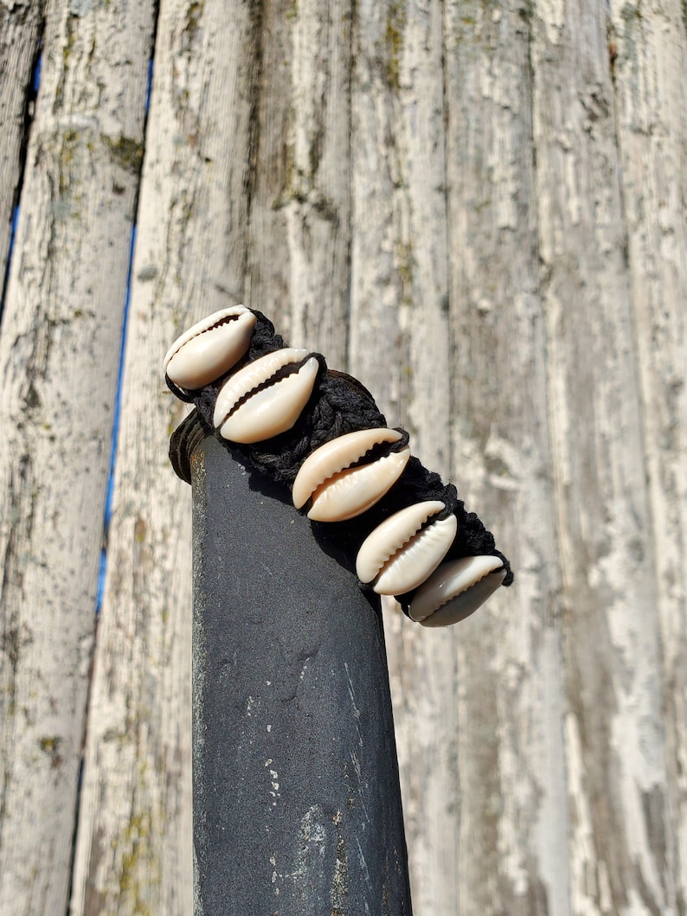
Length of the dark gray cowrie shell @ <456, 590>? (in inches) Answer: approx. 0.7 inches
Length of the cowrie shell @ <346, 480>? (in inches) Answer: approx. 0.8 inches
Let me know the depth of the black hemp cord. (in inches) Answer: approx. 7.7 inches
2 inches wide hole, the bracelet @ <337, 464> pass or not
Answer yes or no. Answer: yes
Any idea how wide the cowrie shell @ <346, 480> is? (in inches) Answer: approx. 0.5 inches
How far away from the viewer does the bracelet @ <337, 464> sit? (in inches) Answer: approx. 7.4 inches
